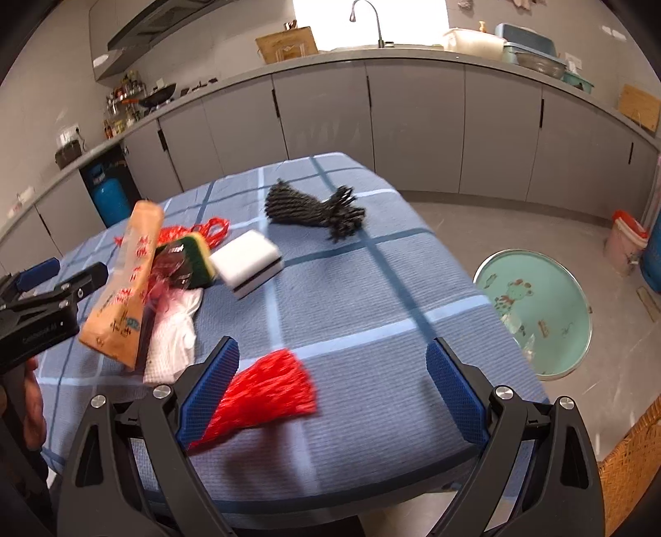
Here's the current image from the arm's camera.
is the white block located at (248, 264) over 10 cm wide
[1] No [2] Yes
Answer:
1
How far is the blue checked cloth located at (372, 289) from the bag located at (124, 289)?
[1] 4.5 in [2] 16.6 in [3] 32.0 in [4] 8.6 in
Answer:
4
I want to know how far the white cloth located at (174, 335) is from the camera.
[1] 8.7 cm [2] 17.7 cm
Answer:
2
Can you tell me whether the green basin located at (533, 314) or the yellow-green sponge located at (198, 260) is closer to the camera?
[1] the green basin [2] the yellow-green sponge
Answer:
2
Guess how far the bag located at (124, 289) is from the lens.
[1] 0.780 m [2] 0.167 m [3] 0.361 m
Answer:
2
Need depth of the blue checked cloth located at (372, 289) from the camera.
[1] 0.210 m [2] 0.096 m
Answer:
1
